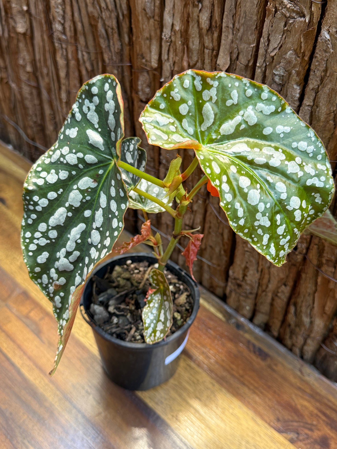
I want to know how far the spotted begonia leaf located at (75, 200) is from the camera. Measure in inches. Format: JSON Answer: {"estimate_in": 16.6}
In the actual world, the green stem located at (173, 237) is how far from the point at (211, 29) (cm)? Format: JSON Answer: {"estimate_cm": 21.5}
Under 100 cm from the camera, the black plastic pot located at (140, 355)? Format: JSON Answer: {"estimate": true}
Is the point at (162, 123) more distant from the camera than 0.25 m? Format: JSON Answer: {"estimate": true}
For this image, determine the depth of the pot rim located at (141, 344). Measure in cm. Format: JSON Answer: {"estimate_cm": 53.9}
